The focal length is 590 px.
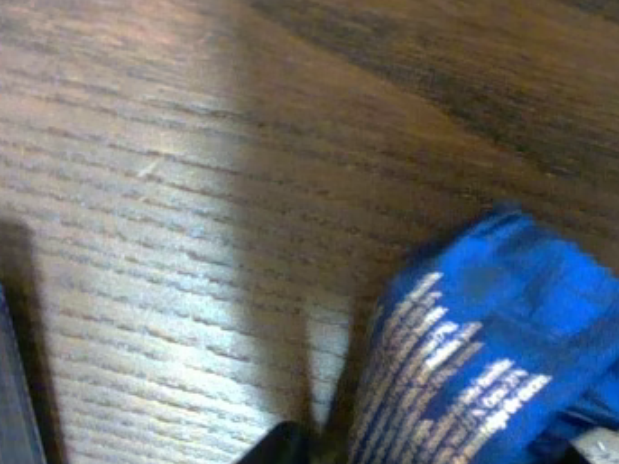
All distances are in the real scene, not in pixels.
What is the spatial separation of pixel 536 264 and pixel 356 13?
3.9 cm

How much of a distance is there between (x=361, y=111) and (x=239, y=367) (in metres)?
0.046

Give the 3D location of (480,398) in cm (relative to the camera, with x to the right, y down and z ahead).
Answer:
(2.0, 1.9, 6.5)

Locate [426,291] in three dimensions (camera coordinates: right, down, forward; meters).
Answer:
(0.015, 0.007, 0.071)

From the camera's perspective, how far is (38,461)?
10.5 cm

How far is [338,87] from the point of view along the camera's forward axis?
0.078 m

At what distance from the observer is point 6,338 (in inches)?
3.80

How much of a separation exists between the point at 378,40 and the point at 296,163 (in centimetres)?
2.0

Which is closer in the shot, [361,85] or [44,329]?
[361,85]

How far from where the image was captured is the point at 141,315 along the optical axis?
0.319 ft

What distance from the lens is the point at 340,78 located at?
7.7 cm

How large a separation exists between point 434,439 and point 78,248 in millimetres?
60

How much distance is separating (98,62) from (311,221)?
35mm

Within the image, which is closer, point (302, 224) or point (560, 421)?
point (560, 421)

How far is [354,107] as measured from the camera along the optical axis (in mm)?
78

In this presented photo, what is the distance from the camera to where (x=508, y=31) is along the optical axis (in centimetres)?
7.0

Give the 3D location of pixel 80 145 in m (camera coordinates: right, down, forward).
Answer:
(-0.032, -0.012, 0.089)

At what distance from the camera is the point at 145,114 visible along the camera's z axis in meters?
0.085

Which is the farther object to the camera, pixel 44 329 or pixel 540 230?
pixel 44 329

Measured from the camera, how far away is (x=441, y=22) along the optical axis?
72 mm

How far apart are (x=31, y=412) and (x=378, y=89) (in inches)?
3.02
